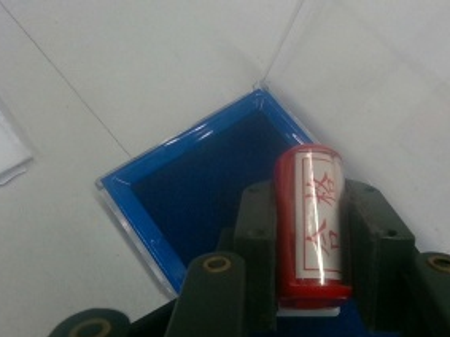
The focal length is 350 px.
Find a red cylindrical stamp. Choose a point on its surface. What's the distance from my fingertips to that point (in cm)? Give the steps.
Where the fingertips would meet: at (305, 210), depth ~ 11.2 cm
Red cylindrical stamp: at (309, 180), depth ~ 9.3 cm
Ahead = object depth - fingertip depth = 9.3 - 11.2 = -1.9 cm
Right of the fingertips ~ 0.0 cm
Down from the fingertips ~ -0.9 cm
Distance = sqrt(ahead**2 + right**2 + down**2) = sqrt((-1.9)**2 + 0.0**2 + (-0.9)**2) = 2.1 cm
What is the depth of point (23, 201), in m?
0.15
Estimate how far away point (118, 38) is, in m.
0.19
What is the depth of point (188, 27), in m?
0.19
